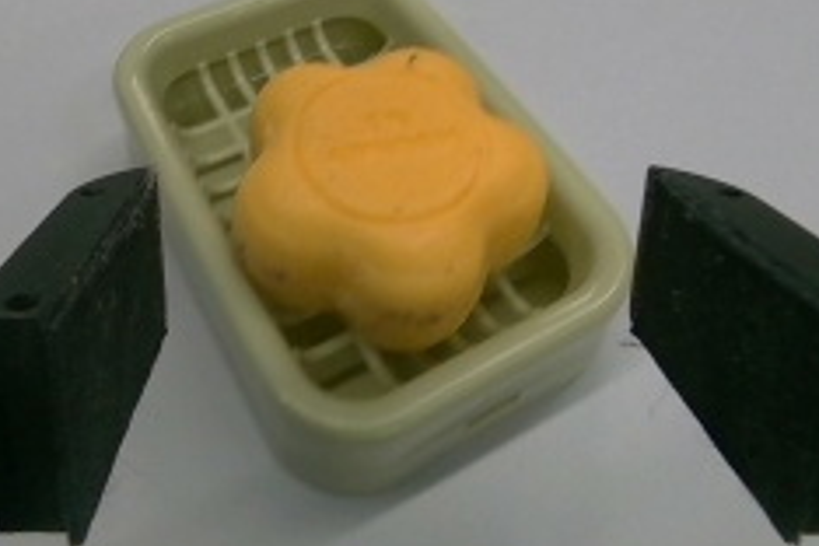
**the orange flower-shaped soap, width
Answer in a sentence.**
In reality, the orange flower-shaped soap is 6.0 cm wide.

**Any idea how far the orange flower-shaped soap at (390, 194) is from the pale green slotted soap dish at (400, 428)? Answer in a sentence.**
From the orange flower-shaped soap to the pale green slotted soap dish it is 4.3 cm.

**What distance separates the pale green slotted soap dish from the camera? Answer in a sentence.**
The pale green slotted soap dish lies at roughly 13.9 cm from the camera.

